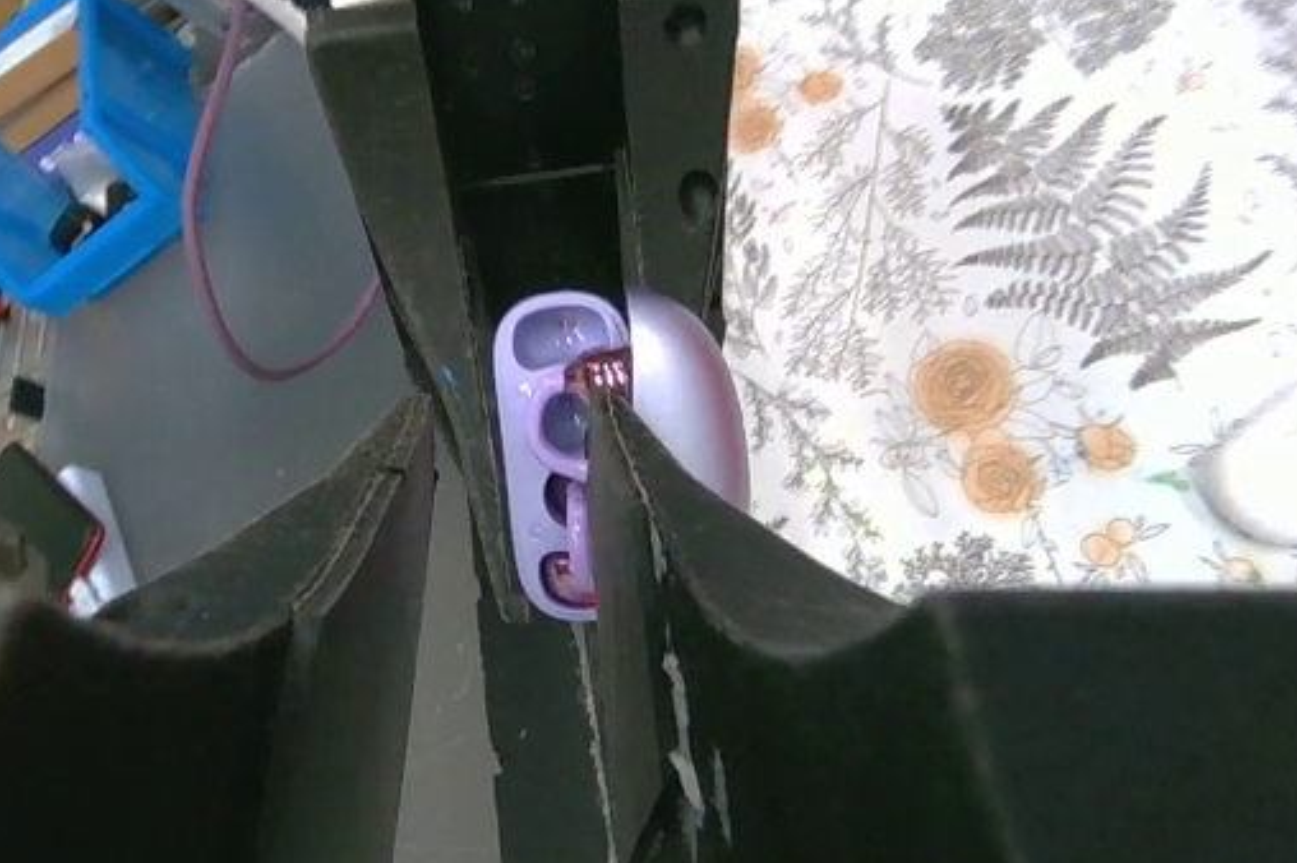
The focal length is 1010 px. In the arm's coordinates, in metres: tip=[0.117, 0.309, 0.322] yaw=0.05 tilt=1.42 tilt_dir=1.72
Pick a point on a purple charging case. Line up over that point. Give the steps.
Purple charging case: at (685, 402)
Going straight down, the gripper lands at: (935, 685)
Error right in the picture ≈ 0.016 m, ignoring height (the point only appears left of the landing spot because of the viewpoint)
Error up in the picture ≈ 0.010 m
Picture right, in the arm's axes = (cos(yaw), sin(yaw)) = (cos(0.05), sin(0.05)) = (0.999, 0.050)
Picture up, in the arm's axes = (-sin(yaw), cos(yaw)) = (-0.050, 0.999)
Move = error right × picture right + error up × picture up = 0.016 × (0.999, 0.050) + 0.010 × (-0.050, 0.999) = (0.015, 0.011) m
New position = tip + move = (0.117, 0.309) + (0.015, 0.011) = (0.132, 0.320) m
Length of the move = √(0.015² + 0.011²) = 0.019 m
Lined up already (within 0.02 m)? 0.019 < 0.02, so yes
